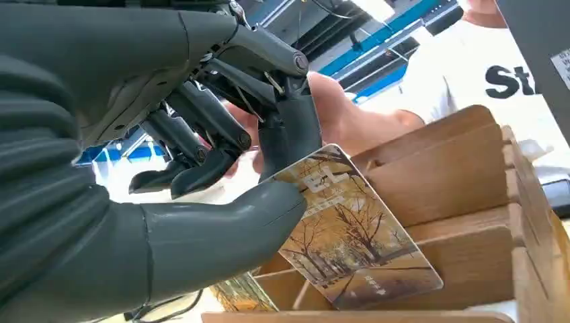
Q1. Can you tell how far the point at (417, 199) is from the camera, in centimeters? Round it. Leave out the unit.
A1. 22

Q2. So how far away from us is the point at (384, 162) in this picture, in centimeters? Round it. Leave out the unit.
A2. 25

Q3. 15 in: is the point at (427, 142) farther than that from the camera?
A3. no

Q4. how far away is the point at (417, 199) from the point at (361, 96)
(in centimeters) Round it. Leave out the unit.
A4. 268

